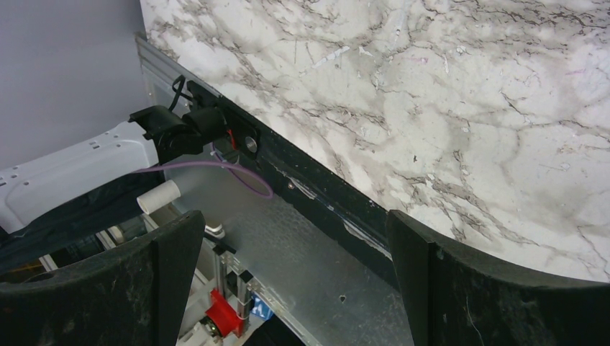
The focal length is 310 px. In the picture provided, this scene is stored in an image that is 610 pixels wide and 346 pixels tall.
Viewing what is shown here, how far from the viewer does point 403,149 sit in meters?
0.354

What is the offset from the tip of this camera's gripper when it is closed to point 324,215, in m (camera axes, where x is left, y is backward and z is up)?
(-0.034, -0.358, -0.047)

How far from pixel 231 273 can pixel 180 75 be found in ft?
1.940

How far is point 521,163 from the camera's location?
0.913 feet

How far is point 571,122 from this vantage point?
242mm

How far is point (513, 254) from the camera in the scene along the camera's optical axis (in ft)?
1.061

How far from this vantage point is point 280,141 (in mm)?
498

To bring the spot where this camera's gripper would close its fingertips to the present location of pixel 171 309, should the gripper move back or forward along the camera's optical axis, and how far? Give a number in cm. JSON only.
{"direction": "back", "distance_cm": 3.8}

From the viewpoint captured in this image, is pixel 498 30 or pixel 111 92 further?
pixel 111 92

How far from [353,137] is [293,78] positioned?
113mm

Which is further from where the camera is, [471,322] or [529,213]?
[529,213]

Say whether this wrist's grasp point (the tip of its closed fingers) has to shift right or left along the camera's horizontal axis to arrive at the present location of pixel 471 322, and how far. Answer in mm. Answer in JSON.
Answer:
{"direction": "right", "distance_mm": 47}

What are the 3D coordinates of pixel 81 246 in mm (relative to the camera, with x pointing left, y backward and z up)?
(1585, -2165, -498)

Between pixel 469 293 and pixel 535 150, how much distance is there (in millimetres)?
252

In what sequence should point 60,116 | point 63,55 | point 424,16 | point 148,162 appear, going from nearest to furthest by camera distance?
point 424,16 → point 148,162 → point 63,55 → point 60,116

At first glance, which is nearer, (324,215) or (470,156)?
(470,156)

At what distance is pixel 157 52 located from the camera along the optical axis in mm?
629

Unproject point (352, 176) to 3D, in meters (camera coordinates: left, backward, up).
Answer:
(-0.062, -0.428, -0.003)

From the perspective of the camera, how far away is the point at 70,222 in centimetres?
79.8

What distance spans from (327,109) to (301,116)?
2.05 inches

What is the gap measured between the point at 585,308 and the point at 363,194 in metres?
0.383

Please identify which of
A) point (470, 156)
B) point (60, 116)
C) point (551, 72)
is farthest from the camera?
point (60, 116)

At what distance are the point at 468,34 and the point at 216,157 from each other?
53.8 centimetres

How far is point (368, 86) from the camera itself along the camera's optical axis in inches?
13.64

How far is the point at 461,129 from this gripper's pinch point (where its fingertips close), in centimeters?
22.6

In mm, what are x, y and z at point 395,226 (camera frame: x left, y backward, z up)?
(-38, -135, -22)

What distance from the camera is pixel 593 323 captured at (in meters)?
0.048
